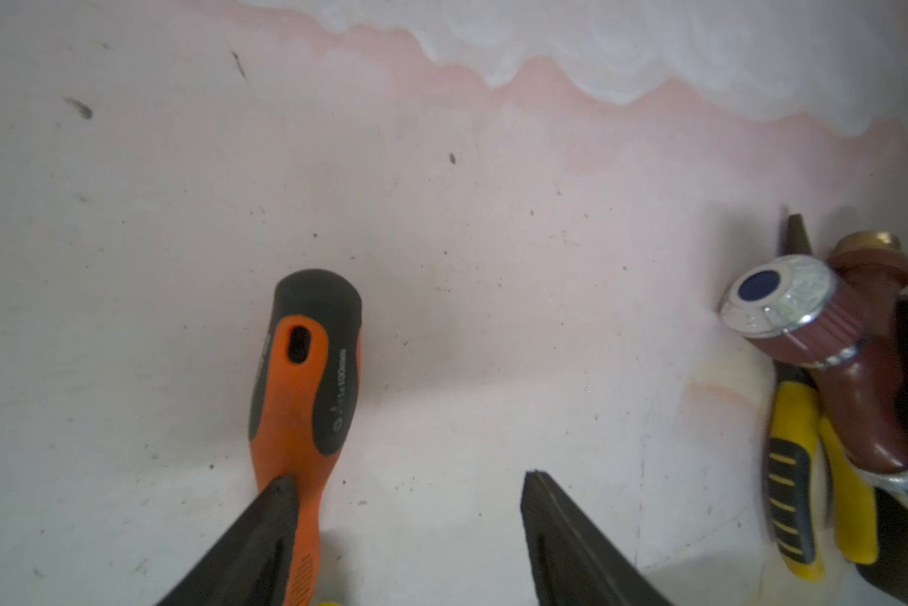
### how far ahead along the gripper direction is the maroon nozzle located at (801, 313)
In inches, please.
About 2.1 inches.

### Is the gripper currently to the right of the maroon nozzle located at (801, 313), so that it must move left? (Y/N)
N

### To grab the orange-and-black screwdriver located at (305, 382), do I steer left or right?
Should be left.

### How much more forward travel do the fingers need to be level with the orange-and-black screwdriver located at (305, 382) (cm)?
The orange-and-black screwdriver located at (305, 382): 0.7 centimetres.

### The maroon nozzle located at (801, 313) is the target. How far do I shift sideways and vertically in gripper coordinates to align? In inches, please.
Go 5.9 inches right and 0.9 inches up.

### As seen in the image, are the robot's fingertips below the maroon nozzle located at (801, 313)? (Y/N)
Y.

